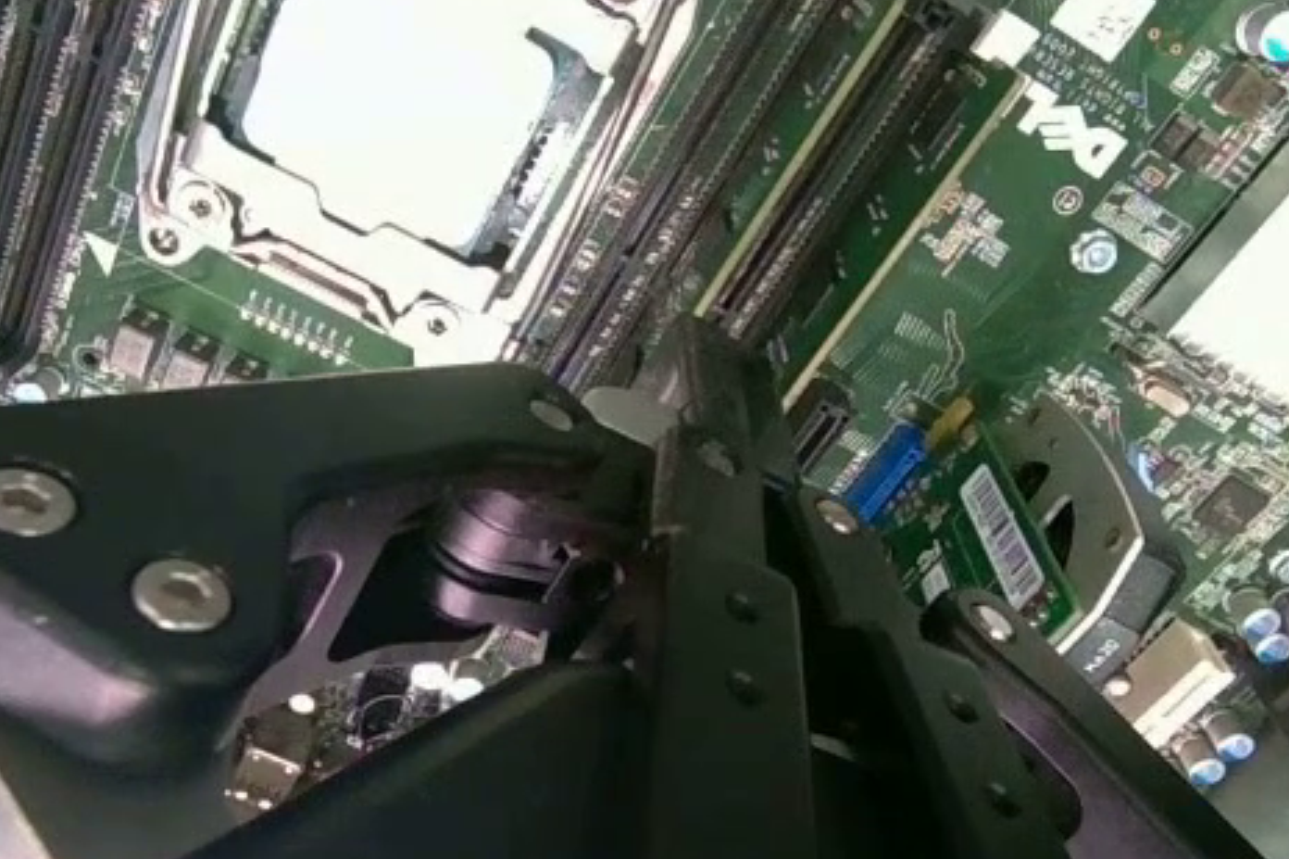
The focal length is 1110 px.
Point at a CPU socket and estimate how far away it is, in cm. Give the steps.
Position in the image: (423, 45)
Edges: (189, 8), (624, 143)
Size in pixels = sqrt((624 - 189)**2 + (143 - 8)**2) = 455 px
Real size ~ 7.5 cm
Depth = focal length * real size / size in pixels = 1110 * 7.5 / 455 = 18.3 cm
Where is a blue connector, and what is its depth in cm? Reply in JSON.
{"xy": [898, 457], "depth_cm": 21.4}
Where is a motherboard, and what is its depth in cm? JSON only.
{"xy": [1076, 118], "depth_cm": 18.8}
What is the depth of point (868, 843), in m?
0.085
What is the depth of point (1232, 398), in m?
0.213
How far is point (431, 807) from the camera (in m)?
0.070
